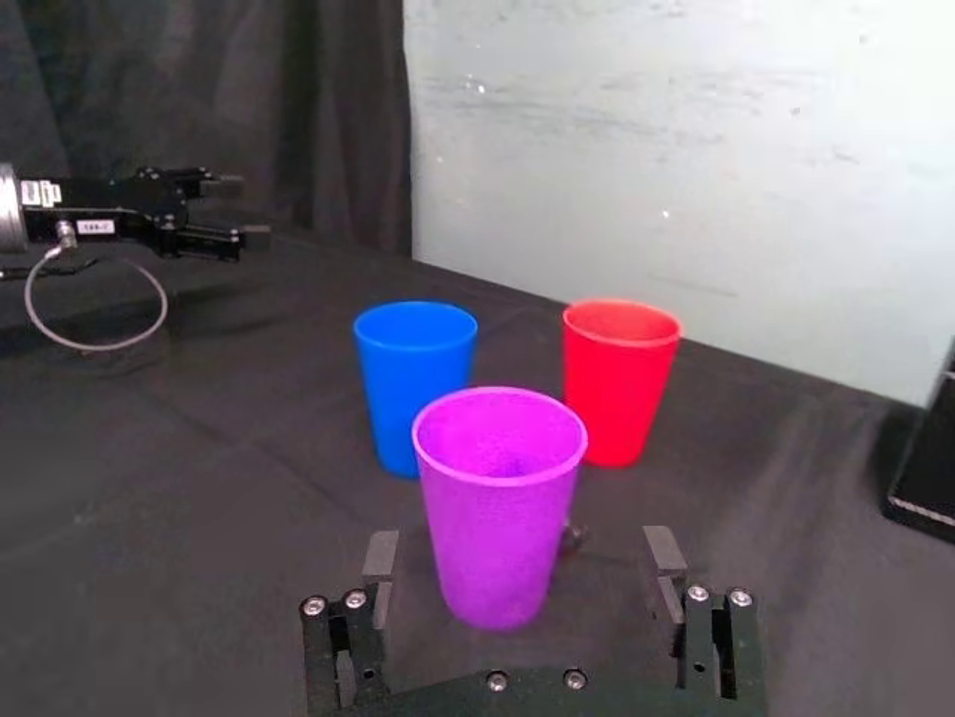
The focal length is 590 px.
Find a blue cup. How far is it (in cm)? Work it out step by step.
Pixel: (415, 383)
Edges: (366, 397), (470, 377)
Size in the image = √((470 - 366)² + (397 - 377)²) = 106 px
Physical size ≈ 5.5 cm
Distance from the camera = focal length · physical size / size in the image = 590 · 5.5 / 106 = 30.6 cm
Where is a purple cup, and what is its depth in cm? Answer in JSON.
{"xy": [500, 504], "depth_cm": 19.1}
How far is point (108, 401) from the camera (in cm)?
37.9
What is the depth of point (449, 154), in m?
0.963
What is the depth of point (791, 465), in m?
0.347
